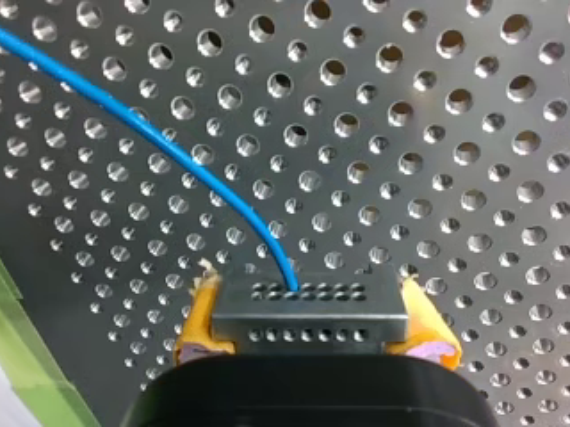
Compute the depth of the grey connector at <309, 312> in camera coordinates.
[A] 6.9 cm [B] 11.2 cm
B
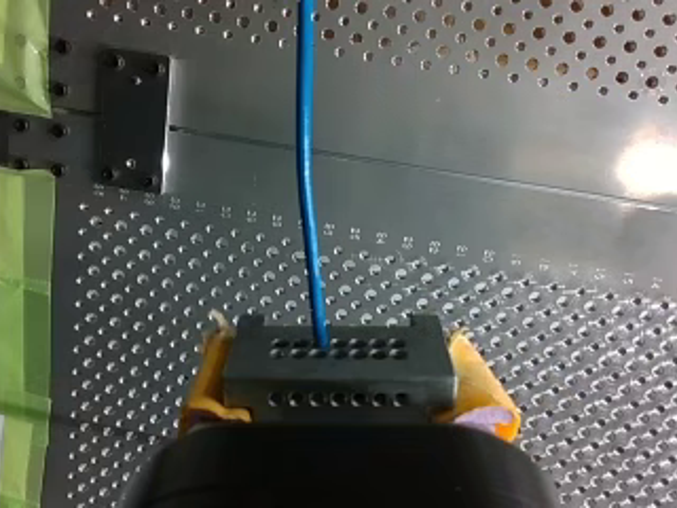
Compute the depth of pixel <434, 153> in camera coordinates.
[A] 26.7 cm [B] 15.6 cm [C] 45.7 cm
C
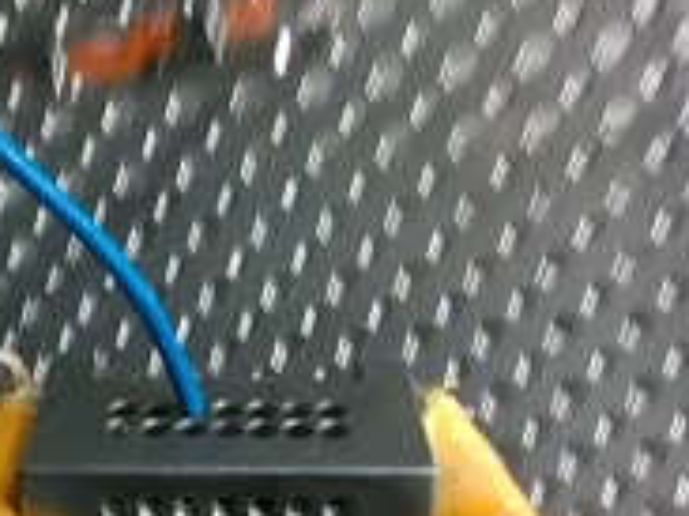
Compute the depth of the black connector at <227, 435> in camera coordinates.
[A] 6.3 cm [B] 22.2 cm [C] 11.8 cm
C
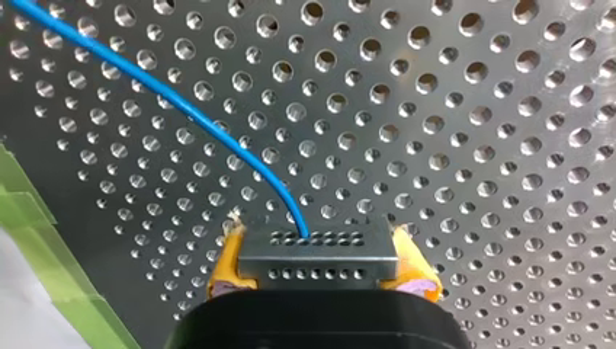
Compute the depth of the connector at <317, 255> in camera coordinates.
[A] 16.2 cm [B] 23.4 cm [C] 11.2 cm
C
